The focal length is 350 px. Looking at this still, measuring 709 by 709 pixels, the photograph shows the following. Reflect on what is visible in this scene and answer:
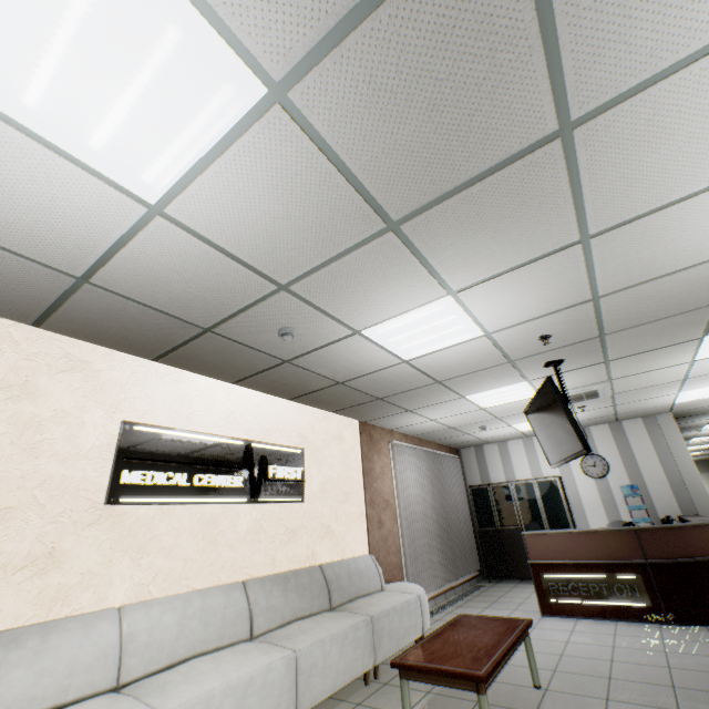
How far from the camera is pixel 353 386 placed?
494 cm

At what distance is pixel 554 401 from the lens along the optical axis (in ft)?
13.1

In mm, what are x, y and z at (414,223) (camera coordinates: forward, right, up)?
(2275, 388, 843)

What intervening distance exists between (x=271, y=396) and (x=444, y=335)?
265 cm

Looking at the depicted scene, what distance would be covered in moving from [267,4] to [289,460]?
458 centimetres

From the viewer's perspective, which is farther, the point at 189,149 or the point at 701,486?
the point at 701,486

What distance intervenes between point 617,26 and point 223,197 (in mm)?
1925

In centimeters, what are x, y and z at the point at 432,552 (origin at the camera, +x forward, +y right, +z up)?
(724, 160, -404)

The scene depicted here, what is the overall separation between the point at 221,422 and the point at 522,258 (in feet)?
11.9

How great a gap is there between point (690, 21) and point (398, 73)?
1.16m

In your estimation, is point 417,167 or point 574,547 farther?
point 574,547

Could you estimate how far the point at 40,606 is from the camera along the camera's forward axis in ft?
8.47

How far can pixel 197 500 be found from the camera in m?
3.68

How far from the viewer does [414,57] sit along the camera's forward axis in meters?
1.45

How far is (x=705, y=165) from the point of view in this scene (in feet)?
6.68

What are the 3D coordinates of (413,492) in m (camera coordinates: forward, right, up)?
(7.35, 1.23, -2.86)

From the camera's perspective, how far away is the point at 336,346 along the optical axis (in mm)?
3783

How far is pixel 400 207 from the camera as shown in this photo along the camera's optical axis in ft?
7.06

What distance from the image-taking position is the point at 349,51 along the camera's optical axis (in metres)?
1.42

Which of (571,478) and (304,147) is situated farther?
(571,478)

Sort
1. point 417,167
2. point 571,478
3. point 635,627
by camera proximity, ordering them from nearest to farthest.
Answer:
1. point 417,167
2. point 635,627
3. point 571,478

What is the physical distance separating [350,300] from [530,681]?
4.20 m

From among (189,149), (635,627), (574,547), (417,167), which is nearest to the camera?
(189,149)
